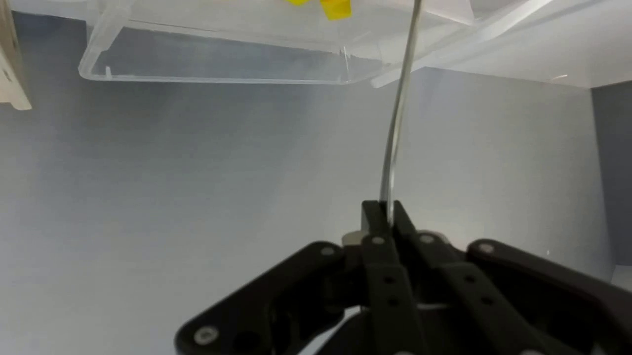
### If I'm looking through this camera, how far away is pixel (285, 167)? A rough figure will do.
58 cm.

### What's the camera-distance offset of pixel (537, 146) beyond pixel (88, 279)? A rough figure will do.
108 cm.

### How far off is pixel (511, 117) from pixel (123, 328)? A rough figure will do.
135 cm.

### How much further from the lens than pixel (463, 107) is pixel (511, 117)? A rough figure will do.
25 cm.

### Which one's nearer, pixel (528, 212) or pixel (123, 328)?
Pixel (123, 328).

